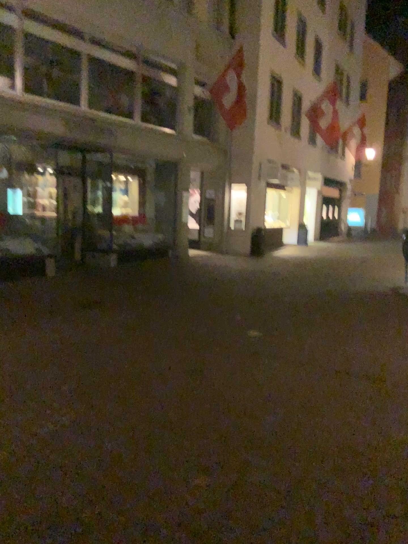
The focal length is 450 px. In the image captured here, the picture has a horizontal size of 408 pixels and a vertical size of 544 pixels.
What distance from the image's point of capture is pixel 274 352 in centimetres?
492

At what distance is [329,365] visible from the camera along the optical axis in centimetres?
446

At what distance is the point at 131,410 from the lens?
364 cm

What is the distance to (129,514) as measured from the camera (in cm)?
237

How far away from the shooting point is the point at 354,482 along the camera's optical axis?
99.8 inches

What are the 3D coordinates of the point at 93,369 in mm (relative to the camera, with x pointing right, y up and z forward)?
(-1134, -1073, 4664)

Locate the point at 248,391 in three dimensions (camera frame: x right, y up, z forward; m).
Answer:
(0.40, -1.09, 3.92)

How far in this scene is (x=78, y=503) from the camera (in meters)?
2.47

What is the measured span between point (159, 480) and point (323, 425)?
4.14ft

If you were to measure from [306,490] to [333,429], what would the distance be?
77 cm

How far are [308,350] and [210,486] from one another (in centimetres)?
264

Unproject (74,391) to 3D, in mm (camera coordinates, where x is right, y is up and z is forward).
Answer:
(-1174, -1139, 4109)

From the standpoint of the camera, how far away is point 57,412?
3.67 m

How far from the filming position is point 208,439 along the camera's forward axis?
3.09 meters

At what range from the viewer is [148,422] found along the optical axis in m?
3.40
